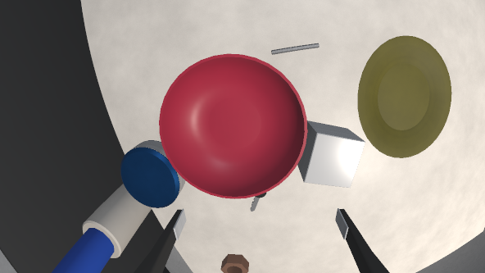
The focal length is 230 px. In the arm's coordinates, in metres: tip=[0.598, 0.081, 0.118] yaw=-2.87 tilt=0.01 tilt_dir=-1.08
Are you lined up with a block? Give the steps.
Block: pixel (330, 155)
Spot straight below the gripper: (260, 153)
Error right in the image ≈ 0.070 m
Error up in the image ≈ 0.016 m
Image right, in the arm's axes = (cos(yaw), sin(yaw)) = (cos(-2.87), sin(-2.87)) = (-0.963, -0.268)
Image up, in the arm's axes = (-sin(yaw), cos(yaw)) = (0.268, -0.963)
Move = error right * image right + error up * image up = 0.070 * (-0.963, -0.268) + 0.016 * (0.268, -0.963) = (-0.063, -0.034) m
Target = tip + move = (0.598, 0.081) + (-0.063, -0.034) = (0.535, 0.047) m
Distance to move = sqrt((-0.063)^2 + (-0.034)^2) = 0.072 m
Lined up (within 0.02 m)? 0.072 >= 0.02, so no
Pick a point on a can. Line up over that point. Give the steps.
Can: pixel (151, 175)
Spot straight below the gripper: (260, 153)
Error right in the image ≈ -0.131 m
Error up in the image ≈ -0.019 m
Image right, in the arm's axes = (cos(yaw), sin(yaw)) = (cos(-2.87), sin(-2.87)) = (-0.963, -0.268)
Image up, in the arm's axes = (-sin(yaw), cos(yaw)) = (0.268, -0.963)
Move = error right * image right + error up * image up = -0.131 * (-0.963, -0.268) + (-0.019) * (0.268, -0.963) = (0.121, 0.053) m
Target = tip + move = (0.598, 0.081) + (0.121, 0.053) = (0.719, 0.134) m
Distance to move = sqrt(0.121^2 + 0.053^2) = 0.132 m
Lined up already (within 0.02 m)? 0.132 >= 0.02, so no
